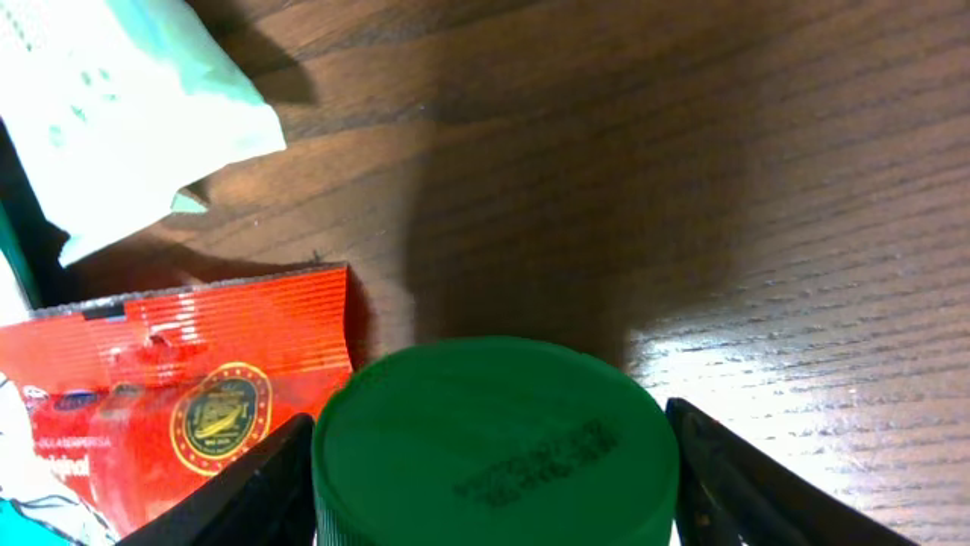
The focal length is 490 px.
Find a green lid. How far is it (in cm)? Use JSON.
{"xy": [493, 442], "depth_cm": 8.0}
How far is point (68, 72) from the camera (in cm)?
9.8
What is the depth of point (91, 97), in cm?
9.9
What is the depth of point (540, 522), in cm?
6.9
